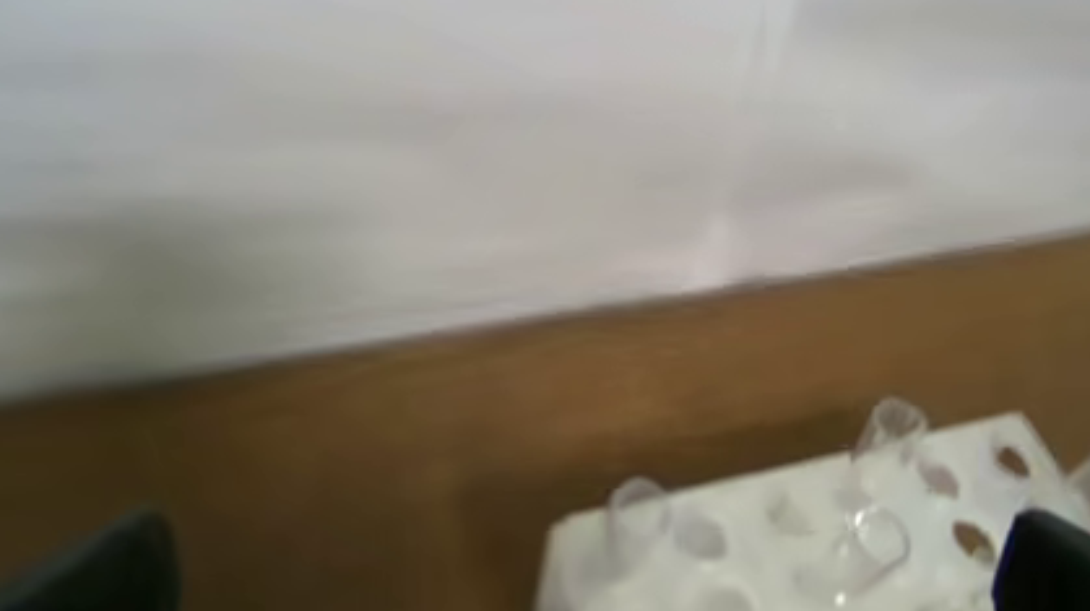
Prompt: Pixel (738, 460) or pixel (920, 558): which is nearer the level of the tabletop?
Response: Pixel (738, 460).

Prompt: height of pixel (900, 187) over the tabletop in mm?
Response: 61 millimetres.

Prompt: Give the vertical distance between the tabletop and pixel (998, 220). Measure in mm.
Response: 23 millimetres.

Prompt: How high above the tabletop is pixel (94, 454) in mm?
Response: 0 millimetres.

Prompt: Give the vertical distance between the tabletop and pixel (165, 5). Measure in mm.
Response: 186 millimetres.

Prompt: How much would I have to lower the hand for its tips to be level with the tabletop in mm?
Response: 242 millimetres.

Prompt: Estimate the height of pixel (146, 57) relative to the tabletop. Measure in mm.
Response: 169 millimetres.

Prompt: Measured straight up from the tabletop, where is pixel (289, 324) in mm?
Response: 22 millimetres.

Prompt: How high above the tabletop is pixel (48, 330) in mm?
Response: 40 millimetres.

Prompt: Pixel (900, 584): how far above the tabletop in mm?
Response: 87 millimetres.

